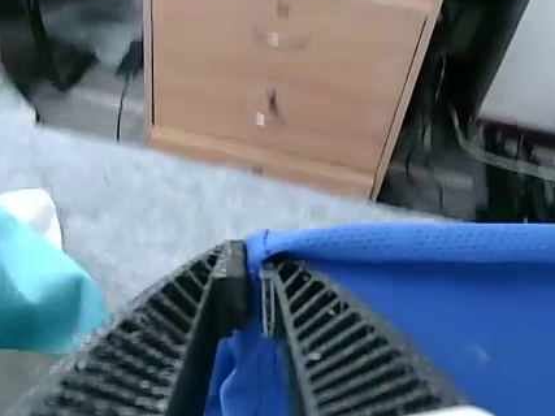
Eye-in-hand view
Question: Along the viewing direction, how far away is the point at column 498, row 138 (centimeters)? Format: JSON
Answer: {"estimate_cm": 156.8}

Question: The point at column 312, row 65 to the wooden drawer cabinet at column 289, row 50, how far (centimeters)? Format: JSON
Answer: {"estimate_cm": 5.0}

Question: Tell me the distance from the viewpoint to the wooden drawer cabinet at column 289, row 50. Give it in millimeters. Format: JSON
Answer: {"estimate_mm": 1023}

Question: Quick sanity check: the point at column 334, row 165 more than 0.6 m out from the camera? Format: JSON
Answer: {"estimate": true}

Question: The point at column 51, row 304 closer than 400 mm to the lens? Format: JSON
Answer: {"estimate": true}

